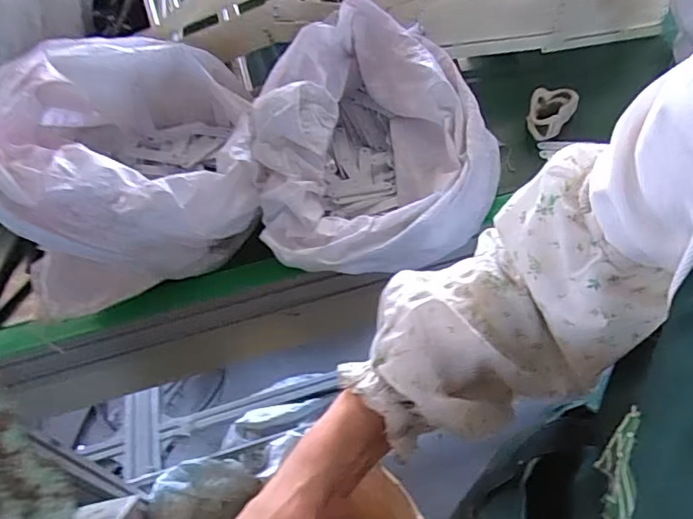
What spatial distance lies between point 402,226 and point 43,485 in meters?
0.480

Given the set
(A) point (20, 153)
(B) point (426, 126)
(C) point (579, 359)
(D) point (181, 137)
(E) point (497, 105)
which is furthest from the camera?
(E) point (497, 105)

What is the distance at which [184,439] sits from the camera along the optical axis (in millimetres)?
1365

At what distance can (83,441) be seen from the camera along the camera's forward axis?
1473 millimetres

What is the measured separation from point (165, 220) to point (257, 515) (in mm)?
392

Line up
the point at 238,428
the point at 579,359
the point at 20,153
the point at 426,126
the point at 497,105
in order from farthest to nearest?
the point at 238,428 → the point at 497,105 → the point at 426,126 → the point at 20,153 → the point at 579,359

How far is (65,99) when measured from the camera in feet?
2.289

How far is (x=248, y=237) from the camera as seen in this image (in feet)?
2.405

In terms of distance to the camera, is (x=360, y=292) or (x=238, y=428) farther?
(x=238, y=428)

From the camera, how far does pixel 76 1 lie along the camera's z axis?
3.228ft

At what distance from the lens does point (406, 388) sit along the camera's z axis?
0.318 m

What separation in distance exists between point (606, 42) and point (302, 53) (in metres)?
0.602

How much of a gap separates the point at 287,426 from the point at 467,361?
1.071 metres

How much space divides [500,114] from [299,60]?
0.469 meters

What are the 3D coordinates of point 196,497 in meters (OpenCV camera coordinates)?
(-0.331, 0.538, 1.240)

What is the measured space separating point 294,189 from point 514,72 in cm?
58.1

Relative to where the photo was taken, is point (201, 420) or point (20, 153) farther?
point (201, 420)

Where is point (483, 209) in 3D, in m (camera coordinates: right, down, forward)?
(0.180, -0.066, 0.676)

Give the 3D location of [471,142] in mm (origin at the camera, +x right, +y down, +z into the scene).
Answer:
(160, -149, 661)

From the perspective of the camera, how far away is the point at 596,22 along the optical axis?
906mm

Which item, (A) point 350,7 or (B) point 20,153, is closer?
(B) point 20,153

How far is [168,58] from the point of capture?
74.8cm

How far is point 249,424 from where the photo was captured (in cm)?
131.6
